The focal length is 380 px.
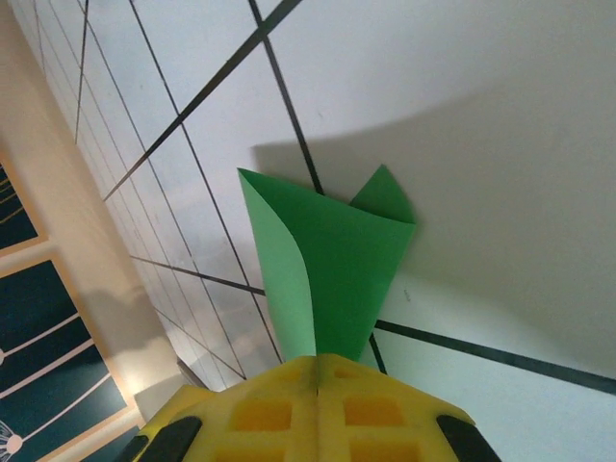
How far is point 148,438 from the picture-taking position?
16.1cm

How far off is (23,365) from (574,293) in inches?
30.99

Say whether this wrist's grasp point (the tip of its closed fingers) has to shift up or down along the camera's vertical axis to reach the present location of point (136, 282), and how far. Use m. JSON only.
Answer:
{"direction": "down", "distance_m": 0.054}

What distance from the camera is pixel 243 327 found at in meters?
0.267

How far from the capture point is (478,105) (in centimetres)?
7.2

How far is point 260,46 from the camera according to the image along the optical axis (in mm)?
118

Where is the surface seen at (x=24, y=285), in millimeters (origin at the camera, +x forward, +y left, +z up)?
(625, 470, -84)

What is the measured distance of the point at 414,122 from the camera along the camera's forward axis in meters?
0.085

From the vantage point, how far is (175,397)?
0.578ft

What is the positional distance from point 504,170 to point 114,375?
0.784 m

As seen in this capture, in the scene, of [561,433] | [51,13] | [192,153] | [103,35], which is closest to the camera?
[561,433]

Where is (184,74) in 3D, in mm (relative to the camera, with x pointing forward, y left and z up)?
(171, 56, 73)

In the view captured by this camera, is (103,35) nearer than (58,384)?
Yes

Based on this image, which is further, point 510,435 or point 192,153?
point 192,153

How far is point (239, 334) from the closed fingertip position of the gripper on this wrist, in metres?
0.199

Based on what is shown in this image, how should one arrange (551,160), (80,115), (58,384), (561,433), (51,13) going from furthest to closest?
(58,384) → (80,115) → (51,13) → (561,433) → (551,160)

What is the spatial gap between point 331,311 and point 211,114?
106mm

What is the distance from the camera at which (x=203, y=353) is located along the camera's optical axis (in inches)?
17.65

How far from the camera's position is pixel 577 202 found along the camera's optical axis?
0.214 ft

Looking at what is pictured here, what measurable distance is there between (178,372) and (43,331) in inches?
9.85

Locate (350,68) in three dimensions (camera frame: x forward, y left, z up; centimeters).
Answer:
(9.3, -1.1, 4.1)

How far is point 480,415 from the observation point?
0.350 feet

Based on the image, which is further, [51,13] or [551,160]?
[51,13]

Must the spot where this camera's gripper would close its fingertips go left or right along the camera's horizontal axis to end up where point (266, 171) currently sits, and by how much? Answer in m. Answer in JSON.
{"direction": "left", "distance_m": 0.018}

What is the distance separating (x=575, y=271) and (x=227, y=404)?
6.8 cm

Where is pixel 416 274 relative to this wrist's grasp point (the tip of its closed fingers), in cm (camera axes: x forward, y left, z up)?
(1.2, -2.8, 2.3)

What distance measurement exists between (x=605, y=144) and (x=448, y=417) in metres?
0.050
